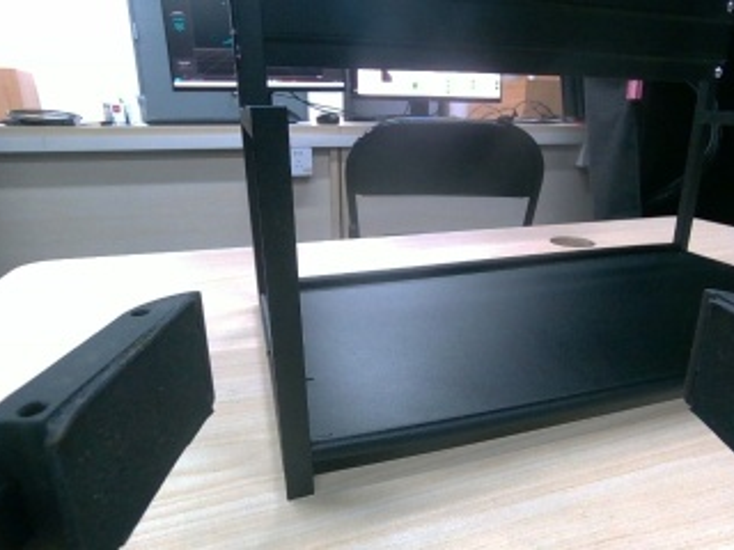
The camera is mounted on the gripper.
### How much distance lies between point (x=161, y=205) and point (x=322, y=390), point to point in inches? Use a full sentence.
Point (x=322, y=390) lies at a distance from point (x=161, y=205) of about 54.8 in.

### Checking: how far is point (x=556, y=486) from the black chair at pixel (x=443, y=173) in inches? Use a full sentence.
Going straight from point (x=556, y=486) to the black chair at pixel (x=443, y=173) covers 38.6 in.

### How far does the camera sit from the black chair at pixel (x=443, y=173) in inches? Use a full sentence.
The range from the camera to the black chair at pixel (x=443, y=173) is 44.0 in.

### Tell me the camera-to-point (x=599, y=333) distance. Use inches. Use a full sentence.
Point (x=599, y=333) appears at a camera distance of 11.9 in.

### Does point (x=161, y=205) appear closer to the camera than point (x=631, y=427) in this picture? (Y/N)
N

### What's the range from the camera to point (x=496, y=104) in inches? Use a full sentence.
Along the camera's viewing axis, point (x=496, y=104) is 79.1 in out.

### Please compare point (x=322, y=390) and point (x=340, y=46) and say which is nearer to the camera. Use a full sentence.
Of point (x=322, y=390) and point (x=340, y=46), the shallower in depth is point (x=322, y=390).

